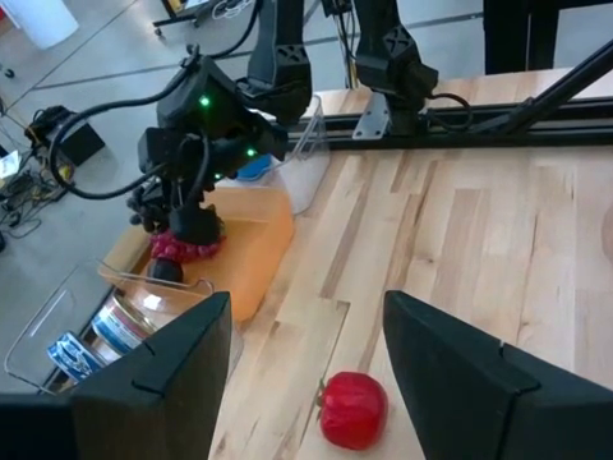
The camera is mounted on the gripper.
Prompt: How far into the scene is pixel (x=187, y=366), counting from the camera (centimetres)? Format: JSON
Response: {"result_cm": 6.6}

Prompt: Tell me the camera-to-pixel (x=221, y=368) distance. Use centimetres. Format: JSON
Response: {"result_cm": 9.2}

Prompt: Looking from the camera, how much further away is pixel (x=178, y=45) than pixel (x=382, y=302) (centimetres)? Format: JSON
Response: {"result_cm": 341.7}

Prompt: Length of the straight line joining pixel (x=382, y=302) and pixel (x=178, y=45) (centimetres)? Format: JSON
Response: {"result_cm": 411.8}

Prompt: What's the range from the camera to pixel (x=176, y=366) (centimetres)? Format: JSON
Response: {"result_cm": 6.4}

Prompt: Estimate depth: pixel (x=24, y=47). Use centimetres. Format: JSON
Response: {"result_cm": 536.6}

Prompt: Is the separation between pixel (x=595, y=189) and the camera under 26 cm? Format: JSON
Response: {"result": false}

